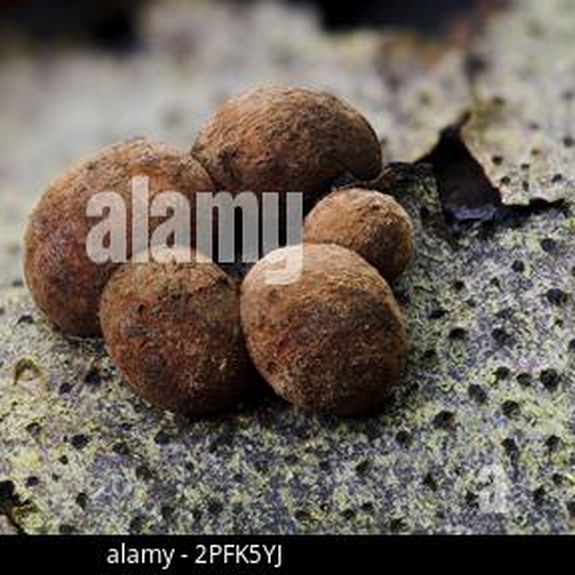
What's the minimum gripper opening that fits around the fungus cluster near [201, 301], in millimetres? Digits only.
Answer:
14
